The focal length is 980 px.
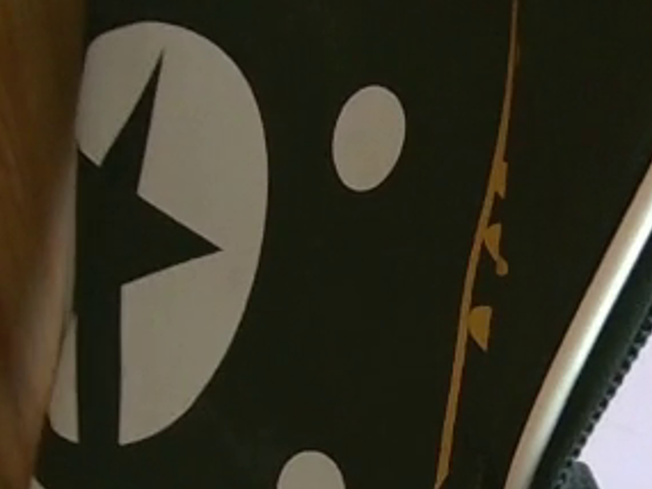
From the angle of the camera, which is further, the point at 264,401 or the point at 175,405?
the point at 175,405

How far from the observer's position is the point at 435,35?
0.562ft

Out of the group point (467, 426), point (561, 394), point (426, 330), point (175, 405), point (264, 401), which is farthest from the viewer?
point (175, 405)

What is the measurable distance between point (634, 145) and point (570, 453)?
3.6cm

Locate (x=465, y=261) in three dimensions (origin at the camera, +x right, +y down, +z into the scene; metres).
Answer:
(0.023, 0.003, 0.157)

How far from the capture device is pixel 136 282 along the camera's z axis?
0.810ft

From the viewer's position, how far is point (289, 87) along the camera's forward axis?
0.670 ft

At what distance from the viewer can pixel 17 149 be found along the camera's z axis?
26.8 centimetres

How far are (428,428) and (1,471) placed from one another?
164 mm

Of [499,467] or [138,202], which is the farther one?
[138,202]

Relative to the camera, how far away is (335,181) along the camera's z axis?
0.627 feet

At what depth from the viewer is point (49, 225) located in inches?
11.22

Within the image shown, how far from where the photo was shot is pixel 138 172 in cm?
24.9

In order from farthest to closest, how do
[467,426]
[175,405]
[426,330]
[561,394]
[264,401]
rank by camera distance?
[175,405] > [264,401] > [426,330] > [467,426] > [561,394]

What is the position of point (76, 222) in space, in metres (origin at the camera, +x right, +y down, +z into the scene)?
(-0.067, -0.005, 0.293)

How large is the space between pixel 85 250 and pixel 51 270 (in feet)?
0.08

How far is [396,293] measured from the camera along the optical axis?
0.566 feet

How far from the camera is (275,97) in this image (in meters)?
0.21

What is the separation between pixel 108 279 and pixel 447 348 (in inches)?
4.82

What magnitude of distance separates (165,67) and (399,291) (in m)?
0.10

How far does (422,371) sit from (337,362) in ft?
0.08

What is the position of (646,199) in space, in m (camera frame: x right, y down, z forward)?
(0.035, -0.005, 0.104)
